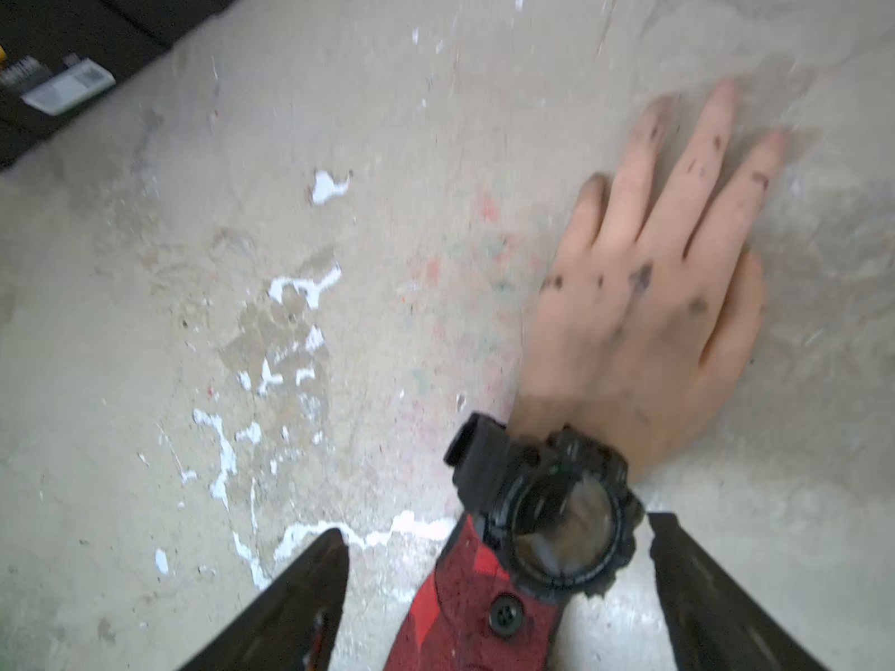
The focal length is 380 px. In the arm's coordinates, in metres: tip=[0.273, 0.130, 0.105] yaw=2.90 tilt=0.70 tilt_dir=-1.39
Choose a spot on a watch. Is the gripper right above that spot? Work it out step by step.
Watch: pixel (563, 518)
Spot straight below the gripper: (532, 514)
Gap right in the image ~ 0.009 m
Gap up in the image ~ -0.002 m
Image right, in the arm's axes = (cos(yaw), sin(yaw)) = (cos(2.90), sin(2.90)) = (-0.971, 0.239)
Image up, in the arm's axes = (-sin(yaw), cos(yaw)) = (-0.239, -0.971)
Move = gap right * image right + gap up * image up = 0.009 * (-0.971, 0.239) + (-0.002) * (-0.239, -0.971) = (-0.008, 0.004) m
Goal = tip + move = (0.273, 0.130) + (-0.008, 0.004) = (0.265, 0.134) m
Length of the move = sqrt((-0.008)**2 + 0.004**2) = 0.009 m
Lined up (within 0.02 m)? 0.009 < 0.02, so yes
